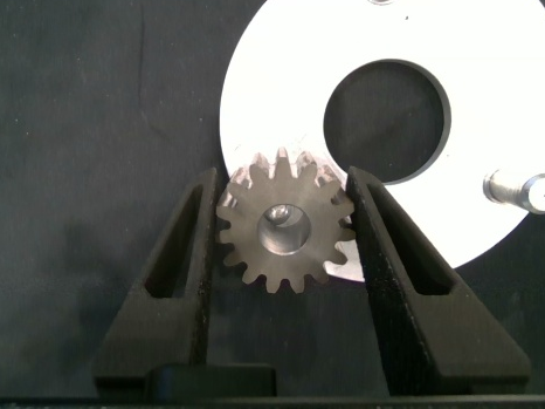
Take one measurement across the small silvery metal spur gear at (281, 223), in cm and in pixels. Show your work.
Physical span ≈ 3.7 cm
Opposite edges: (232, 175), (323, 263)
Apparent span = √((323 − 232)² + (263 − 175)²) = 127 px
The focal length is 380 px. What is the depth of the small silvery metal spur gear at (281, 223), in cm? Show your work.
Distance from the camera = focal length × physical span ÷ apparent span = 380 × 3.7 ÷ 127 = 11.1 cm
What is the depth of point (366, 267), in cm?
10.1
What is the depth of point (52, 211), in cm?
18.5
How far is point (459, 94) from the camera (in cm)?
14.6
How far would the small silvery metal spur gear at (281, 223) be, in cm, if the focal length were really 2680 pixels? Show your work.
Distance from the camera = focal length × physical span ÷ apparent span = 2680 × 3.7 ÷ 127 = 78.1 cm
